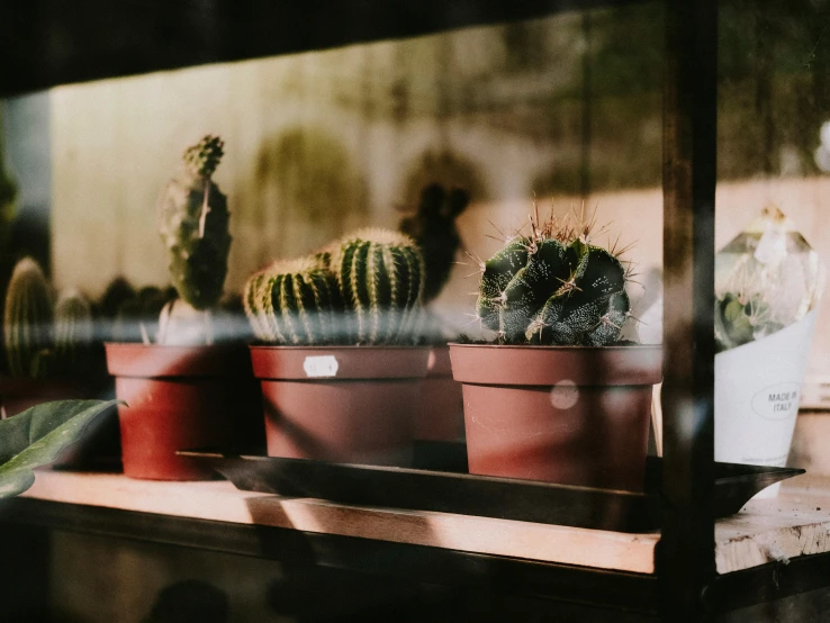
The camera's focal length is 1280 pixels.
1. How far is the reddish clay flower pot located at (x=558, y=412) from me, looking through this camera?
53.4 cm
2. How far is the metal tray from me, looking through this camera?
54.8 cm
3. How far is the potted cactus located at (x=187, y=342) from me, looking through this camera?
68.6 cm
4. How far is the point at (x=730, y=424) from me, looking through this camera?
59.4 cm
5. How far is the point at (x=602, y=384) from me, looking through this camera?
52.9 cm
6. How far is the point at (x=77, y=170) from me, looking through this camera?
96.6 cm
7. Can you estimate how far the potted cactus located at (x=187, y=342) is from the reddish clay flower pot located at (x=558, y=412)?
23.9 cm
